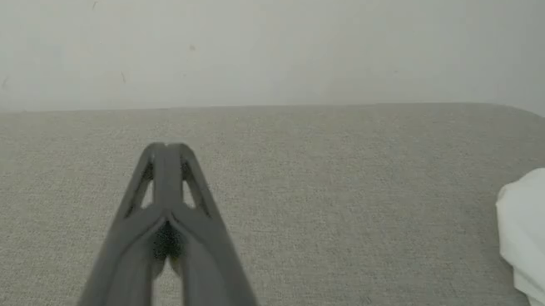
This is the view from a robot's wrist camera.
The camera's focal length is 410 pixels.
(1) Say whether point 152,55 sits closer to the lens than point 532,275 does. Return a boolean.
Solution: false
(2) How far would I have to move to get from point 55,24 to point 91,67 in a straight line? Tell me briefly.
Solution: Approximately 3.7in.
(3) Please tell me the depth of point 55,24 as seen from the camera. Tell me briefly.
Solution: The camera is 23.4in from point 55,24.
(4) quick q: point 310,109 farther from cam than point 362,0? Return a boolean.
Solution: false
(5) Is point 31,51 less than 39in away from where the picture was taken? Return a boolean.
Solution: true
